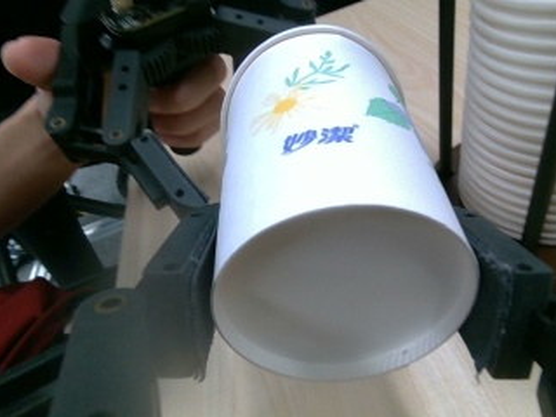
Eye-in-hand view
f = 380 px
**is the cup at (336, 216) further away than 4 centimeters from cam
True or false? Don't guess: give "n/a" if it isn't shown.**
True

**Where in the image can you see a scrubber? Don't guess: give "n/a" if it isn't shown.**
n/a

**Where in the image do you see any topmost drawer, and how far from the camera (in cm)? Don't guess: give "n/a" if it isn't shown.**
n/a

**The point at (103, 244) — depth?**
118.3 centimeters

